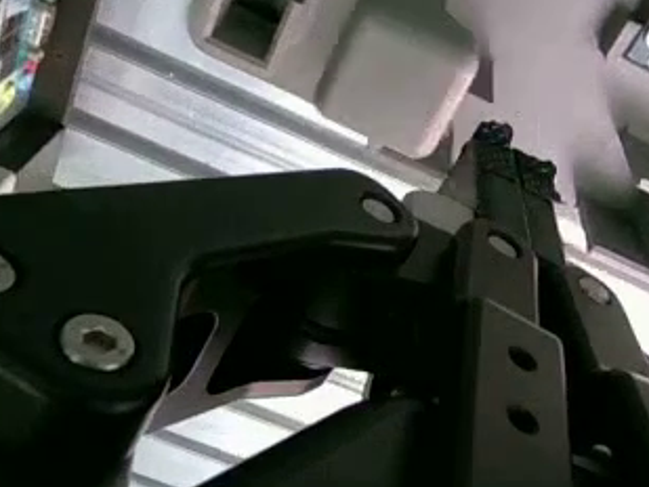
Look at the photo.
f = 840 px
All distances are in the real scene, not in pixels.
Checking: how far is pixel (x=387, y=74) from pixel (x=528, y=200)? 46 millimetres
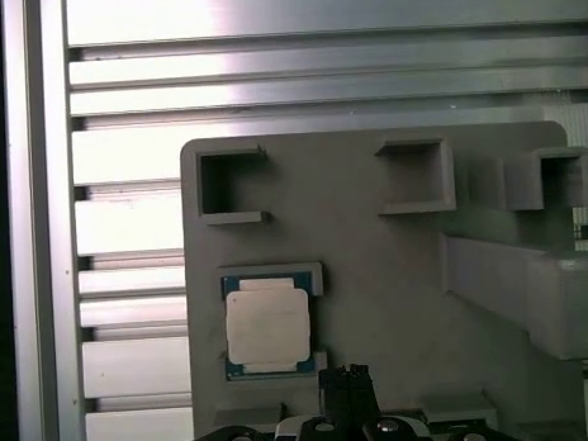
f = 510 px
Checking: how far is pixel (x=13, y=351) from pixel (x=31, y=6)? 1077 millimetres
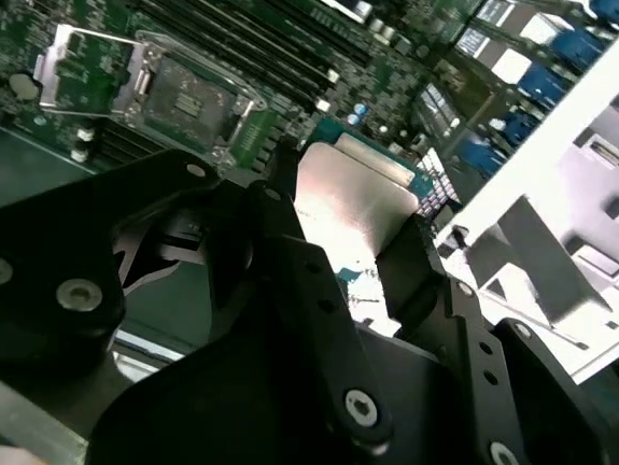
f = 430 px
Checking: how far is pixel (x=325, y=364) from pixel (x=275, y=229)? 38 millimetres
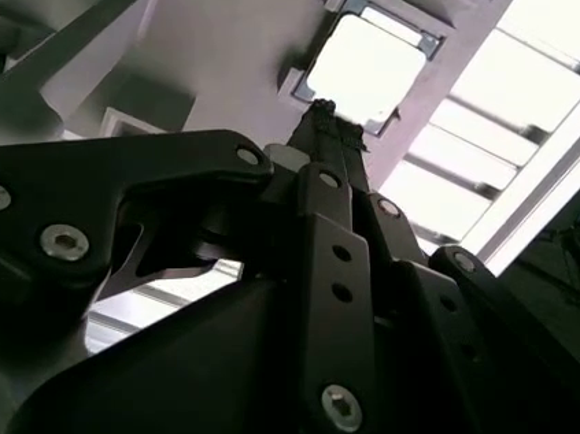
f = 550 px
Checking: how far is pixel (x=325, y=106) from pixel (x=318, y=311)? 105 millimetres
